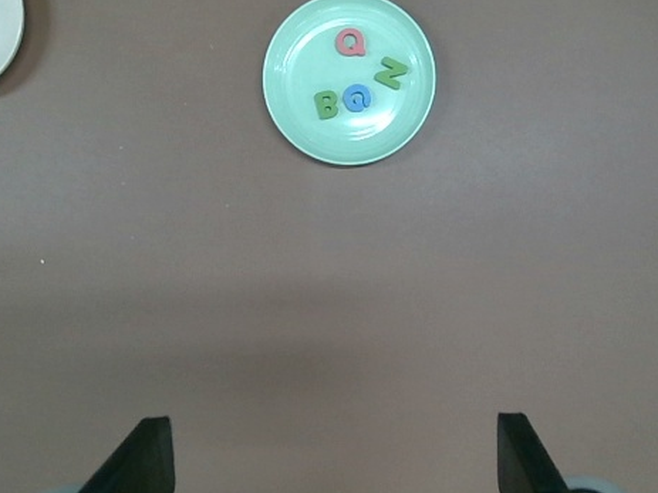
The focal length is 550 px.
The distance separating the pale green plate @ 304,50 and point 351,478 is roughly 51.9 cm.
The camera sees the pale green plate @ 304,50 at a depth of 64.2 cm.
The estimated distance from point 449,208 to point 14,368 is 57.3 cm.
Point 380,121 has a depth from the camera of 64.0 cm.
